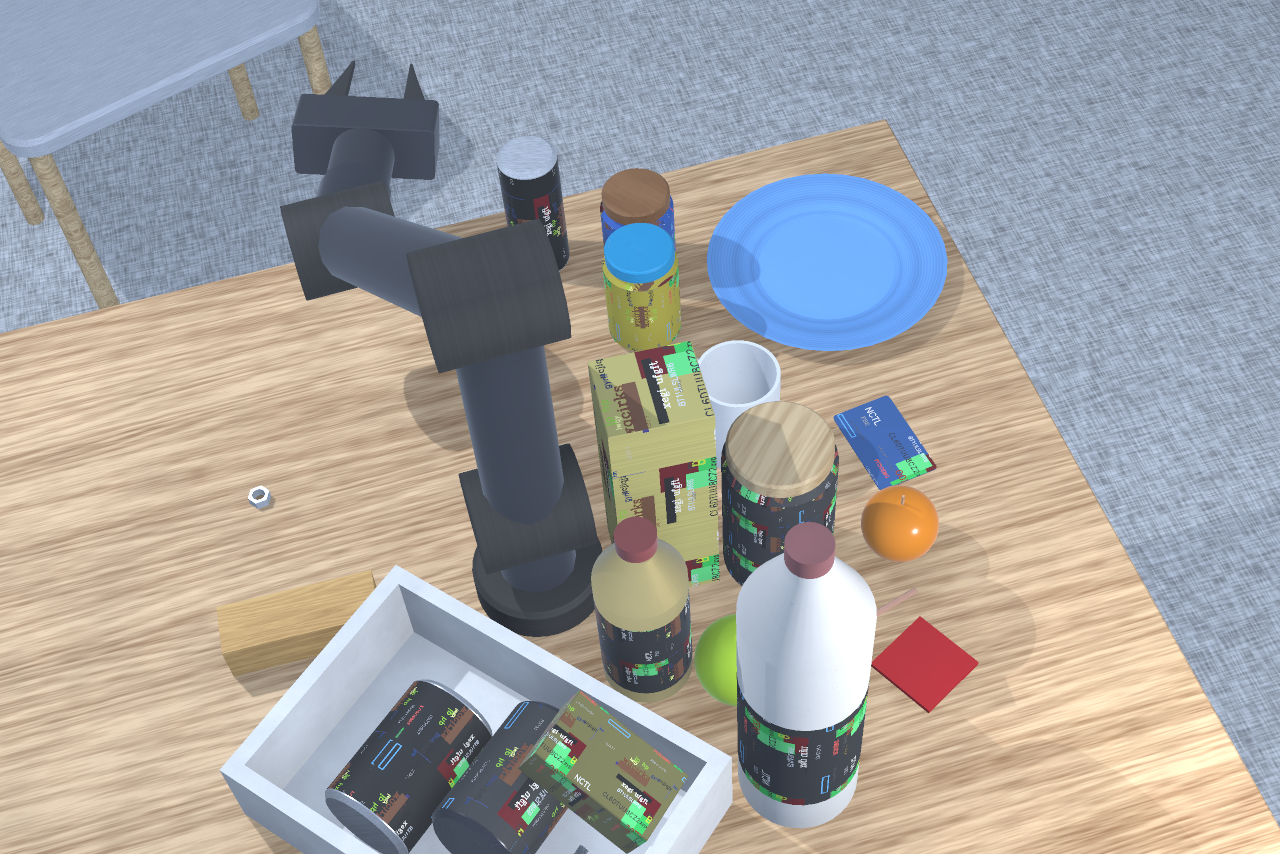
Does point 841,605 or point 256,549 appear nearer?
point 841,605

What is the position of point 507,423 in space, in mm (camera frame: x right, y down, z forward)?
(-89, -2, 1119)

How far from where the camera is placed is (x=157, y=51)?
2.14m

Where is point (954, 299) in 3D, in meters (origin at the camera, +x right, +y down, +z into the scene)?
(0.282, -0.114, 1.501)

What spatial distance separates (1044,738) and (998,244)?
136.1 centimetres

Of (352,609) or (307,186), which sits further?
(307,186)

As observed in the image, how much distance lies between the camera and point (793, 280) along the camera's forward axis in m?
1.52

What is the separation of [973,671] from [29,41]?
60.40 inches

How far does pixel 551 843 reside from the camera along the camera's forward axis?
1.21 m

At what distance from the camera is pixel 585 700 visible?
1.15 metres

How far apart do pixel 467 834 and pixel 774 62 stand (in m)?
1.86

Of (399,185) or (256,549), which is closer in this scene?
(256,549)

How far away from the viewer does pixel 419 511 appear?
1393mm

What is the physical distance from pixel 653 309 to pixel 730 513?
24.5 centimetres

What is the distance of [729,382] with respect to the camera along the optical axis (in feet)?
4.62

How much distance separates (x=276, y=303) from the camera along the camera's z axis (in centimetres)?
154.1

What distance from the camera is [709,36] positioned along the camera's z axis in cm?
279.8
